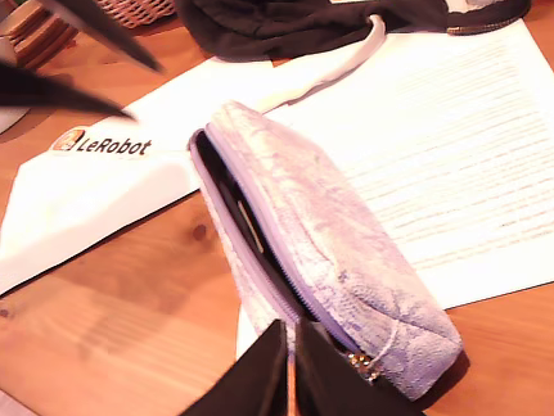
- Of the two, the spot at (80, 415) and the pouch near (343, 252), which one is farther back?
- the spot at (80, 415)
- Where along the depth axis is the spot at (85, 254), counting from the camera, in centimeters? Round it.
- 47 cm
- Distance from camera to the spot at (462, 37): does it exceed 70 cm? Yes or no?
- no
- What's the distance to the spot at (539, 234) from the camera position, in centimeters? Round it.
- 29 cm
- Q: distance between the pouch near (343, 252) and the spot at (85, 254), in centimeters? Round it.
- 30 cm
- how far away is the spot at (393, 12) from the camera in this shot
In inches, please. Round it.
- 18 in
